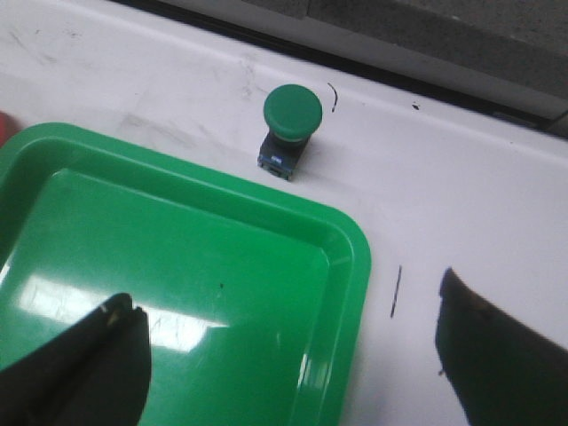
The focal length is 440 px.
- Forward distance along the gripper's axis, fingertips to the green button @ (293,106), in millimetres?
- 180 mm
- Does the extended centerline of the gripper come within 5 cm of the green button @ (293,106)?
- yes
